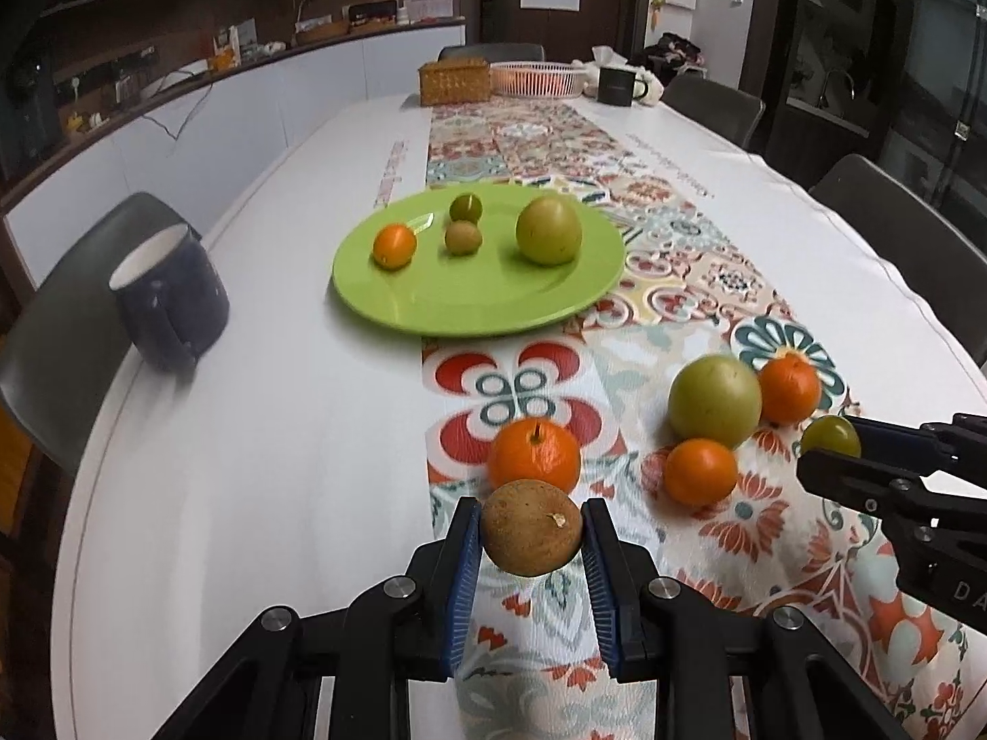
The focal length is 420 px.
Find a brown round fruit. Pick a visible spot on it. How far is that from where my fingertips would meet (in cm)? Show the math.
Where the fingertips would meet: at (530, 513), depth: about 13.1 cm
Brown round fruit: at (529, 523), depth: about 10.2 cm
Forward = object depth - fingertip depth = 10.2 - 13.1 = -2.9 cm
Right of the fingertips: about 0.0 cm
Down from the fingertips: about -0.5 cm
Distance = sqrt(forward^2 + right^2 + down^2) = sqrt((-2.9)^2 + 0.0^2 + (-0.5)^2) = 2.9 cm
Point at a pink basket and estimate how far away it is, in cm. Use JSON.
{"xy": [510, 79], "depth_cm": 76.1}
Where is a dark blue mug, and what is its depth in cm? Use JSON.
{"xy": [194, 318], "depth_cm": 22.2}
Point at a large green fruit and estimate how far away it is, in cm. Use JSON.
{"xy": [714, 400], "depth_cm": 17.9}
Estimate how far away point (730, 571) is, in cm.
16.5
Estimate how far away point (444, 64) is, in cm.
73.2
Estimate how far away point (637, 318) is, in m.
0.268
